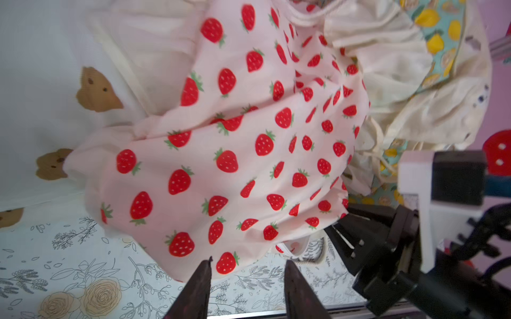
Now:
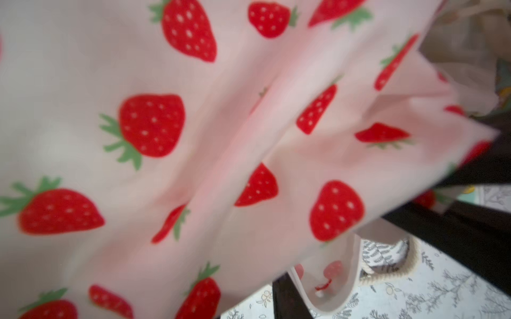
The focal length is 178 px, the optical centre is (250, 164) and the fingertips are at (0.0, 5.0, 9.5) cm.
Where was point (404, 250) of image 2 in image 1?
[319, 252]
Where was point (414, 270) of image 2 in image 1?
[321, 263]
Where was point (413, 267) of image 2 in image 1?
[321, 262]
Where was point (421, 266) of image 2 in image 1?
[324, 263]
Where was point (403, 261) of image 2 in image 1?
[317, 258]
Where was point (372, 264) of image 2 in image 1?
[303, 256]
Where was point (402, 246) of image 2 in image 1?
[319, 250]
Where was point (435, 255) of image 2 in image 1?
[332, 259]
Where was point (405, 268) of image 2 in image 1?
[317, 261]
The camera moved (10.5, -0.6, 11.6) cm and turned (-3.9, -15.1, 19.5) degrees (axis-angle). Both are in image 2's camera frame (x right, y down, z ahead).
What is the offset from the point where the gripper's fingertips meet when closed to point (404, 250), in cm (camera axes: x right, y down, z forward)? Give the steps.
Match in image 1: (319, 252)
Lens distortion: small, but non-square pixels can throw off triangulation
Depth by eye ≈ 18.5 cm
Right of the camera ≈ 16.2 cm
Down from the camera ≈ 8.3 cm
Offset = (right, down, depth) − fingertips = (16.2, 8.3, 18.5) − (0.0, 5.0, 9.5) = (16.2, 3.3, 9.0) cm
Between the fingers? no
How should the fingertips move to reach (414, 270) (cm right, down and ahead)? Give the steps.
Match in image 1: (321, 263)
Lens distortion: small, but non-square pixels can throw off triangulation
Depth by eye ≈ 18.4 cm
Right of the camera ≈ 17.1 cm
Down from the camera ≈ 10.3 cm
Offset = (right, down, depth) − fingertips = (17.1, 10.3, 18.4) − (0.0, 5.0, 9.5) = (17.1, 5.3, 8.9) cm
Between the fingers? no
